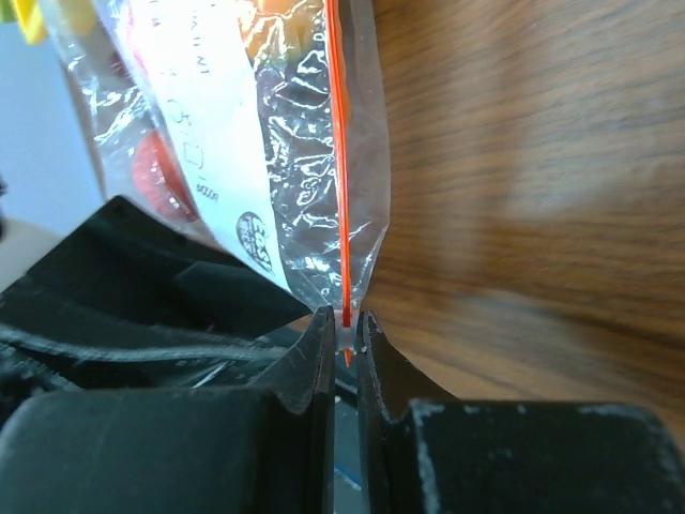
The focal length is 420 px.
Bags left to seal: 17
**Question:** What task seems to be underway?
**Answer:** Opening or closing a zip bag

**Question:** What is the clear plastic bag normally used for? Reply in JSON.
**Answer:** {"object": "clear plastic bag", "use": "storing and sealing items"}

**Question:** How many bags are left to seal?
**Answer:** 17 bags

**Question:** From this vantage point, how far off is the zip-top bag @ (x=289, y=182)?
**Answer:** 5.7 in

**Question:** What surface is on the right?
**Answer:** It is a brown surface with a wood-grain look.

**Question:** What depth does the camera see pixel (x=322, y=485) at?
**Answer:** 2.6 in

